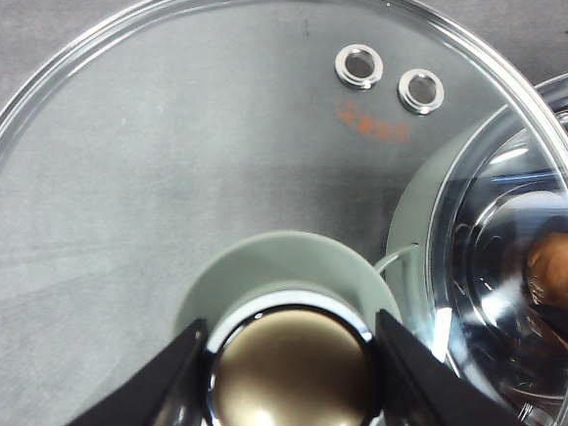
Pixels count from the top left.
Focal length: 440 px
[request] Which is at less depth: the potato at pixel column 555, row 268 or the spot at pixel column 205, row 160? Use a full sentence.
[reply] Of the potato at pixel column 555, row 268 and the spot at pixel column 205, row 160, the camera is closer to the potato at pixel column 555, row 268.
